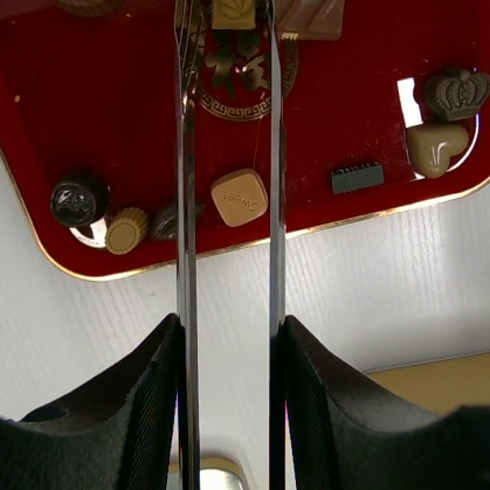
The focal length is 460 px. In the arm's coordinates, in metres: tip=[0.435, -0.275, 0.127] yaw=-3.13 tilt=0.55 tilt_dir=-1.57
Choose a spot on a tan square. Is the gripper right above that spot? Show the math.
Tan square: at (237, 192)
Spot straight below the gripper: (230, 249)
Offset right in the picture ~ 0.004 m
Offset up in the picture ~ 0.028 m
Picture right, in the arm's axes = (cos(yaw), sin(yaw)) = (cos(-3.13), sin(-3.13)) = (-1.000, -0.012)
Picture up, in the arm's axes = (-sin(yaw), cos(yaw)) = (0.012, -1.000)
Move = offset right * picture right + offset up * picture up = 0.004 * (-1.000, -0.012) + 0.028 * (0.012, -1.000) = (-0.004, -0.028) m
New position = tip + move = (0.435, -0.275) + (-0.004, -0.028) = (0.431, -0.303) m
Distance to move = sqrt((-0.004)**2 + (-0.028)**2) = 0.028 m
Lined up (within 0.02 m)? 0.028 >= 0.02, so no
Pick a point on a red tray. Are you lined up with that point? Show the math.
Red tray: at (77, 91)
Spot straight below the gripper: (230, 249)
Offset right in the picture ~ -0.074 m
Offset up in the picture ~ 0.076 m
Picture right, in the arm's axes = (cos(yaw), sin(yaw)) = (cos(-3.13), sin(-3.13)) = (-1.000, -0.012)
Picture up, in the arm's axes = (-sin(yaw), cos(yaw)) = (0.012, -1.000)
Move = offset right * picture right + offset up * picture up = -0.074 * (-1.000, -0.012) + 0.076 * (0.012, -1.000) = (0.075, -0.075) m
New position = tip + move = (0.435, -0.275) + (0.075, -0.075) = (0.510, -0.350) m
Distance to move = sqrt(0.075**2 + (-0.075)**2) = 0.106 m
Lined up (within 0.02 m)? 0.106 >= 0.02, so no
